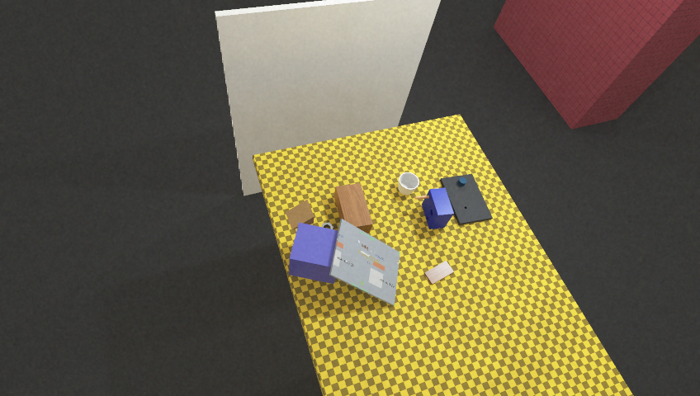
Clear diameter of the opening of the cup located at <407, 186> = 47 mm
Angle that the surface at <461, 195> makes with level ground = 0 deg
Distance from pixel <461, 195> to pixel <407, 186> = 141 mm
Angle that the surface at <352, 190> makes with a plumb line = 90 deg
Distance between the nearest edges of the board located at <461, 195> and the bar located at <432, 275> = 109 mm
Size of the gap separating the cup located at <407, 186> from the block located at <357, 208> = 100 mm
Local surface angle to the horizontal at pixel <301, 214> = 32 deg
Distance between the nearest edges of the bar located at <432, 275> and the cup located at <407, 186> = 189 mm
